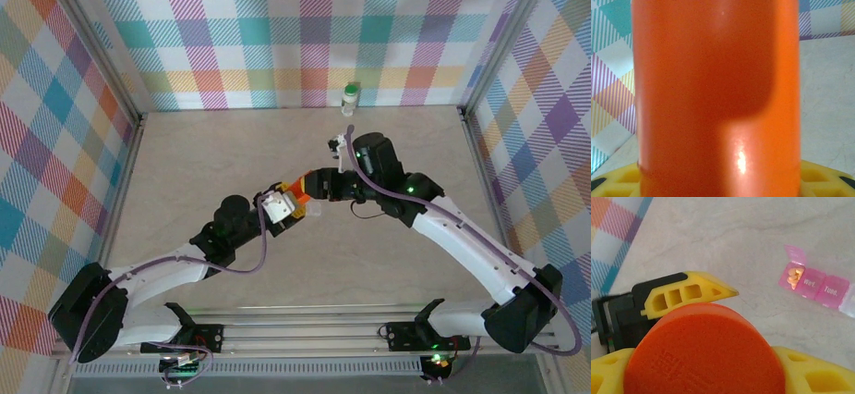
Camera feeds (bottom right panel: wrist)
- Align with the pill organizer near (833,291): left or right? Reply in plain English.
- The pill organizer near (833,291) is positioned to the gripper's right.
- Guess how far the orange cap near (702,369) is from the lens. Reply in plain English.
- In camera coordinates, the orange cap near (702,369) has a depth of 6.8 cm.
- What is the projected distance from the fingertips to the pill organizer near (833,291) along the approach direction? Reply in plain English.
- The pill organizer near (833,291) lies ahead of the gripper tips, along the gripper axis, by 19.3 cm.
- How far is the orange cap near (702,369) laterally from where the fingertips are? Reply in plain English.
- The horizontal offset in the image from the tool tip to the orange cap near (702,369) is 0.1 cm right.
